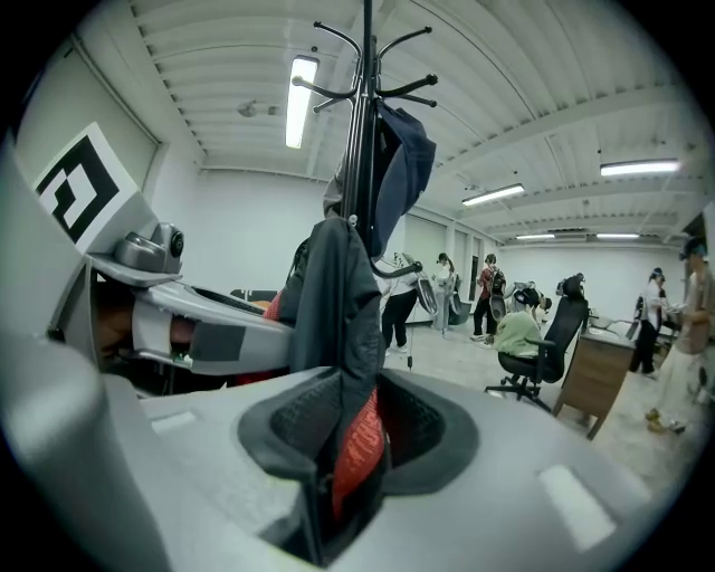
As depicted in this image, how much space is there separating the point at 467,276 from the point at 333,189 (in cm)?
490.7

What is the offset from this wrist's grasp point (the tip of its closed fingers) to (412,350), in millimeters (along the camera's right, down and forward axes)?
(819, 941, 2243)

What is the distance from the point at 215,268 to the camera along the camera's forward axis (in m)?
2.347

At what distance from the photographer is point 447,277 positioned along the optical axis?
3.029 m

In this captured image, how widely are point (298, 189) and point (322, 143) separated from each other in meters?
1.034

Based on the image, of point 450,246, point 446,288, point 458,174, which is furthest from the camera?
point 450,246

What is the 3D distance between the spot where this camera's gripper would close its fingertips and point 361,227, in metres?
0.170

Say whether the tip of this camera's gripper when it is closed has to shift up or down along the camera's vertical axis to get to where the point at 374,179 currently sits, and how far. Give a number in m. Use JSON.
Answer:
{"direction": "up", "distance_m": 0.204}

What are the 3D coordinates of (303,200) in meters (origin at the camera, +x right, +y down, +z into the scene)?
(-0.998, -1.511, 2.792)

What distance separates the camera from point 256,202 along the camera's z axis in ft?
8.200

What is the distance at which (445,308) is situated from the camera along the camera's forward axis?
3190mm

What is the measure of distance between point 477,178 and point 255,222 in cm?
397.3

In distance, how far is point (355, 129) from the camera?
213 millimetres

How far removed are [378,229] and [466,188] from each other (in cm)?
374.0

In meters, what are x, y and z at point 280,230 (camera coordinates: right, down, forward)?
(-1.352, -0.928, 2.719)

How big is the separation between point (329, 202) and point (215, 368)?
11.95 inches

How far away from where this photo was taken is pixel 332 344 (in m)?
0.103

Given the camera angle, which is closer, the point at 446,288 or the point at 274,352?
the point at 274,352

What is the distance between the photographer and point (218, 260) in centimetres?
235.9

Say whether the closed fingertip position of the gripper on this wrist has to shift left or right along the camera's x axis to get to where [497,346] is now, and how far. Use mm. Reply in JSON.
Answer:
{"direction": "right", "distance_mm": 1351}

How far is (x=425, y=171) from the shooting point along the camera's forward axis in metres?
0.189

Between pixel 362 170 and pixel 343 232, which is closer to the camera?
pixel 343 232

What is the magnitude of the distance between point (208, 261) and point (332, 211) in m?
3.203

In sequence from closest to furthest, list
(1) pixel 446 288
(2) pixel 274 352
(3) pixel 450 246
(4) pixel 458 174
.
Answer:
(2) pixel 274 352 < (4) pixel 458 174 < (1) pixel 446 288 < (3) pixel 450 246

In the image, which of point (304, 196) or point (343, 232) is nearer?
point (343, 232)

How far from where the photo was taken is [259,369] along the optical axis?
0.084m

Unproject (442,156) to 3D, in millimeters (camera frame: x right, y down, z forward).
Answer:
(1307, -1961, 2074)
